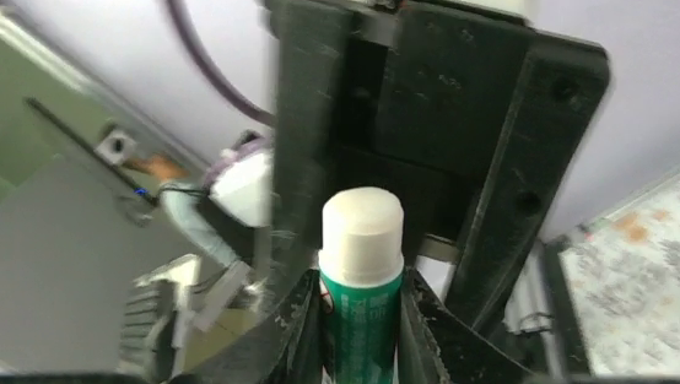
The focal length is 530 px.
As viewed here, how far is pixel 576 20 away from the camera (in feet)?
2.18

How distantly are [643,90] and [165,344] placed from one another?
2.368 ft

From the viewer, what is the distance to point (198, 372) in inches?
2.99

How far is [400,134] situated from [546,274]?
667mm

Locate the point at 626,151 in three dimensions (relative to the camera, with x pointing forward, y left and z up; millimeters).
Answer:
(749, -416, 59)

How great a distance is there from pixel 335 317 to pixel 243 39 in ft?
2.24

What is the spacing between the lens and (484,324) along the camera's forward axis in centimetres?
15.5

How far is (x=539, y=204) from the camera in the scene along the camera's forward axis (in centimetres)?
14.7

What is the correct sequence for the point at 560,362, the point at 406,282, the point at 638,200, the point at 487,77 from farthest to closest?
the point at 638,200, the point at 560,362, the point at 487,77, the point at 406,282

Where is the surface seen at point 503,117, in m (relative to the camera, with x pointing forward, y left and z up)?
(0.152, -0.048, 0.022)

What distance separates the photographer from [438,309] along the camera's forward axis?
0.335 feet

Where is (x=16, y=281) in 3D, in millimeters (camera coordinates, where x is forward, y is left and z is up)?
(2073, 1242, -346)

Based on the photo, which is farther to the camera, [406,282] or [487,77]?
[487,77]

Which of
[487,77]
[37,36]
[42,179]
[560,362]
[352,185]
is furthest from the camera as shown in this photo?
[42,179]

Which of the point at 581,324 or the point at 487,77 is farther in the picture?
the point at 581,324

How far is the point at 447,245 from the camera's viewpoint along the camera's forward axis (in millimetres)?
167

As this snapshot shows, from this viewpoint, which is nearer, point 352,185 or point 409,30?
point 409,30

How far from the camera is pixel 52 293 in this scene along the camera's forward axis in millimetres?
2100

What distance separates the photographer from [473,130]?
157 mm

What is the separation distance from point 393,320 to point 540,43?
0.08 meters

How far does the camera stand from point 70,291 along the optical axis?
2133 mm

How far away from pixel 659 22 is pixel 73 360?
83.32 inches

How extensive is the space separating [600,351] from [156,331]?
55.6 centimetres
